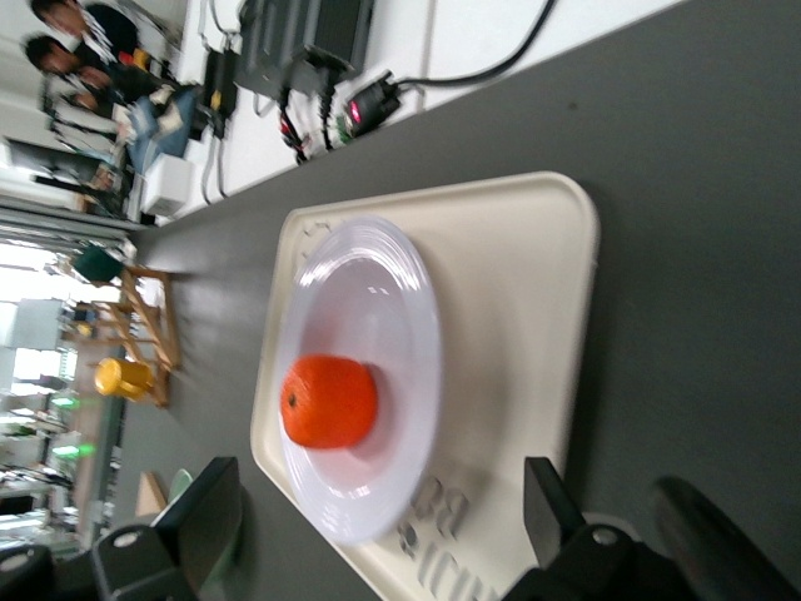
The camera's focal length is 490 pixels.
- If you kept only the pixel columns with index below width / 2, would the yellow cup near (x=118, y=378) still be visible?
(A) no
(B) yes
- (B) yes
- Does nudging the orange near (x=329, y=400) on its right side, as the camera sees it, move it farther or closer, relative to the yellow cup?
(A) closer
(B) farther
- (A) closer
